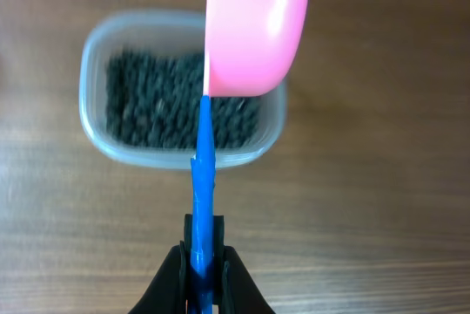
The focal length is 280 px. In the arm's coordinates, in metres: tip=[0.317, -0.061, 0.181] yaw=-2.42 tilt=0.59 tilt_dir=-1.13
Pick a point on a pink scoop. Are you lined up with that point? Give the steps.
Pink scoop: pixel (252, 26)
Going straight down, the gripper lands at: (203, 260)
Gap right in the picture ≈ 0.018 m
Gap up in the picture ≈ 0.084 m
Picture right, in the arm's axes = (cos(yaw), sin(yaw)) = (cos(-2.42), sin(-2.42)) = (-0.751, -0.661)
Picture up, in the arm's axes = (-sin(yaw), cos(yaw)) = (0.661, -0.751)
Move = gap right × picture right + gap up × picture up = 0.018 × (-0.751, -0.661) + 0.084 × (0.661, -0.751) = (0.042, -0.075) m
Target = tip + move = (0.317, -0.061) + (0.042, -0.075) = (0.359, -0.136) m
Distance to move = √(0.042² + (-0.075)²) = 0.086 m
Lined up (within 0.02 m)? 0.086 ≥ 0.02, so no
